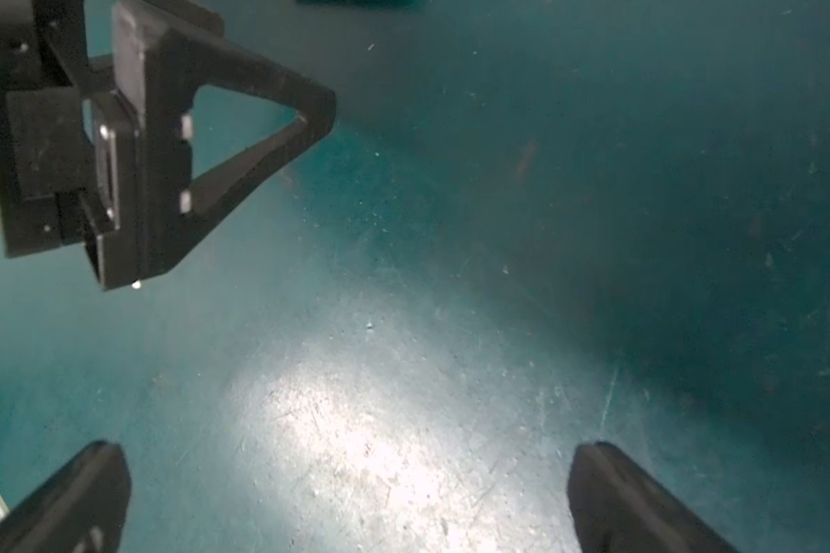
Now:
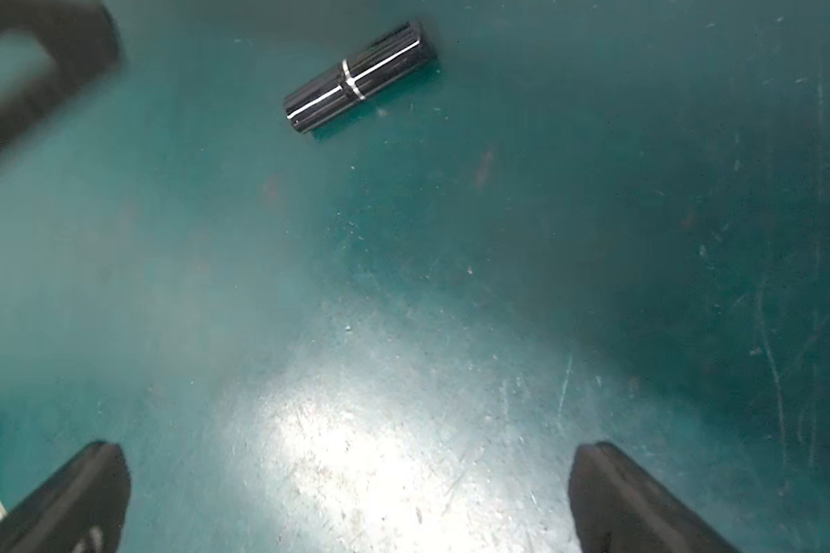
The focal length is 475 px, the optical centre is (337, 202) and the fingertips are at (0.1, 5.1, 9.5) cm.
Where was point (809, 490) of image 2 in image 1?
out of view
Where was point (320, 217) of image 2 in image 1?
[340, 205]
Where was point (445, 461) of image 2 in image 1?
[474, 471]
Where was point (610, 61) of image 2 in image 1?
[670, 48]
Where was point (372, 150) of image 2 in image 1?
[398, 136]
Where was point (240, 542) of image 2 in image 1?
[250, 543]
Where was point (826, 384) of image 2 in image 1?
out of view
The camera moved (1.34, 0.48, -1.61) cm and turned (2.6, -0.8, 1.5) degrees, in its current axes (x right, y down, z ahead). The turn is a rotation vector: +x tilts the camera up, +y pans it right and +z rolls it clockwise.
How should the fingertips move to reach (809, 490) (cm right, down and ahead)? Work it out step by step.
In image 1: out of view, so can't triangulate
Estimated depth ≈ 14.0 cm
Right of the camera ≈ 14.0 cm
Down from the camera ≈ 8.0 cm
Offset = (right, down, depth) - fingertips = (14.0, 8.0, 14.0) - (0.1, 5.1, 9.5) = (13.9, 2.9, 4.5) cm
Is that point where the fingertips would close? no
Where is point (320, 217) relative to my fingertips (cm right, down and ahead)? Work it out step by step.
In image 1: (340, 205)
Lens distortion: small
Without the rotation = (340, 205) rotated by (-2.6, 0.8, -1.5) degrees = (347, 226)
Shift in x = 347 - 320 = 27 px
Pixels from centre = 347 - 337 = 10 px
Depth = (focal length * move right - pixels from centre * move ahead) / shift = (475 * 1.34 - 10 * (-1.61)) / 27 = (636.5 - (-16.1)) / 27 = 652.6 / 27 = 24.2 cm
Right of the camera = (x - centre x) * depth / focal length = (320 - 337) * 24.2 / 475 = -0.9 cm
Down from the camera = (y - centre y) * depth / focal length = (217 - 202) * 24.2 / 475 = 0.8 cm
Offset = (right, down, depth) - fingertips = (-0.9, 0.8, 24.2) - (0.1, 5.1, 9.5) = (-1.0, -4.3, 14.7) cm
Is that point where the fingertips would close? no
